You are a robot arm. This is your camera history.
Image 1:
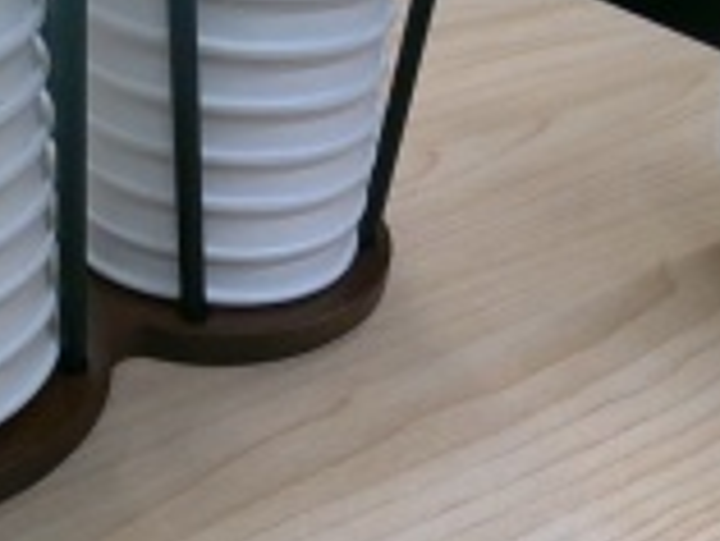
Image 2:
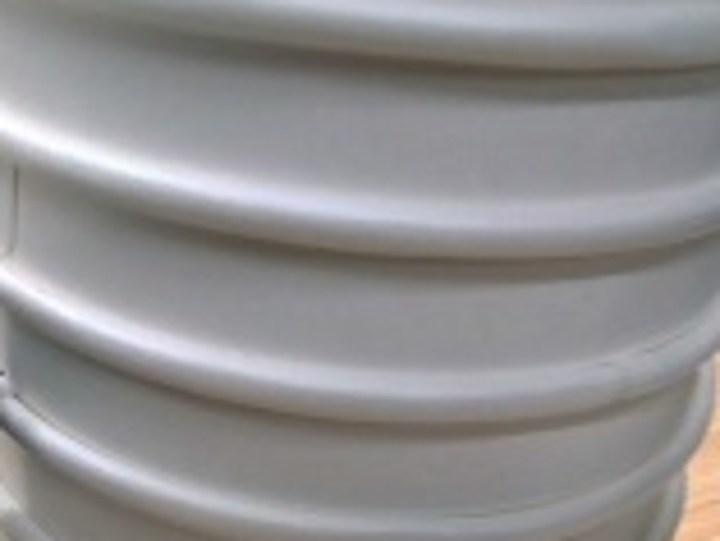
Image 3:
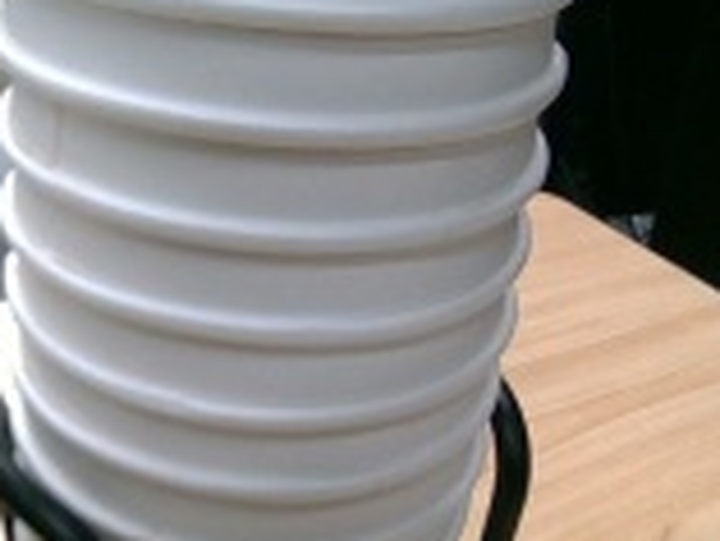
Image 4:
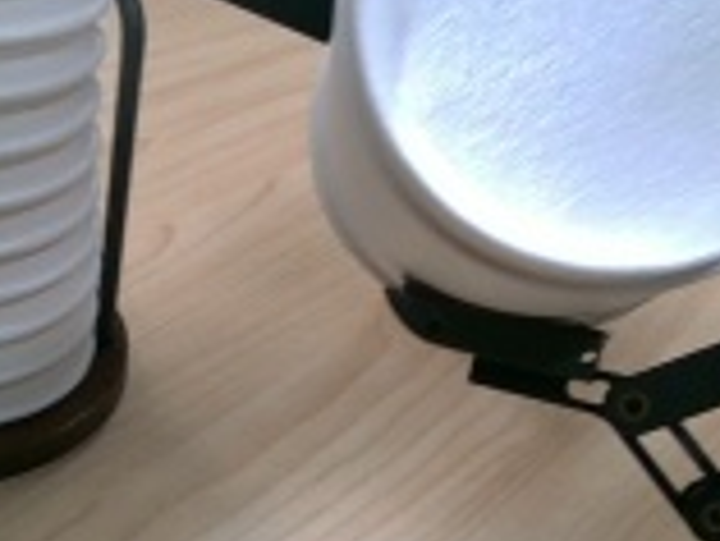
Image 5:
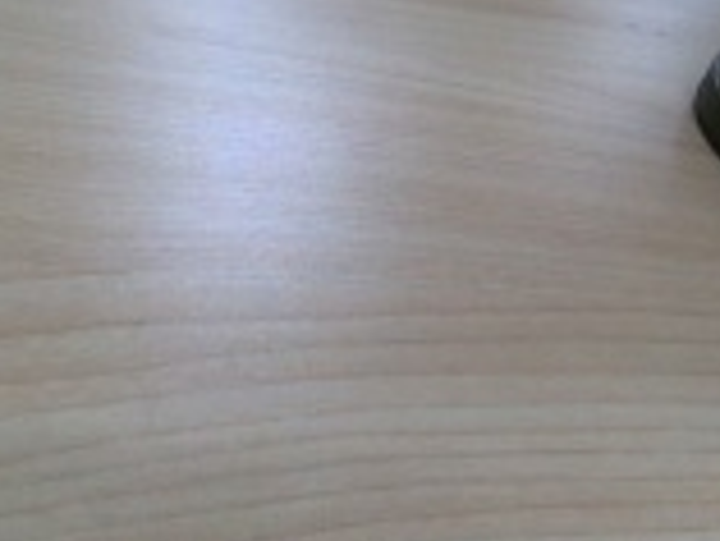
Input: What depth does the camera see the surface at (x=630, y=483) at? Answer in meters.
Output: about 0.179 m
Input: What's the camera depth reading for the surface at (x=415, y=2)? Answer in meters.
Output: about 0.312 m
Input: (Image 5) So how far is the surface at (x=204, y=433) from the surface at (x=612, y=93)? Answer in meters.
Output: about 0.191 m
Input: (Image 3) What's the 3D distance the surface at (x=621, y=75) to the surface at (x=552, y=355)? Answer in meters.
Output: about 1.097 m
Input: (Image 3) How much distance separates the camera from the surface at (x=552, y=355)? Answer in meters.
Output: about 0.445 m
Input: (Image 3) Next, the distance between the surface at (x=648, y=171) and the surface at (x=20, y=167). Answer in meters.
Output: about 1.403 m
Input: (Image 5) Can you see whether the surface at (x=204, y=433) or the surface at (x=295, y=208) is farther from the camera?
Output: the surface at (x=295, y=208)
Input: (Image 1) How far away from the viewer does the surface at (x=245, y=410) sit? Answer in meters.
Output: about 0.254 m
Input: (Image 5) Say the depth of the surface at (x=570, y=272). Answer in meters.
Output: about 0.223 m
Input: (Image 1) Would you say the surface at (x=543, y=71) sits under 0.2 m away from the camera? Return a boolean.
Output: false
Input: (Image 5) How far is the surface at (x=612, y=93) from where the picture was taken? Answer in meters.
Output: about 0.302 m
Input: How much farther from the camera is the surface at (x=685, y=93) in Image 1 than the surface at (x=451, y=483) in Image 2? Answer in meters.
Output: 0.397 m
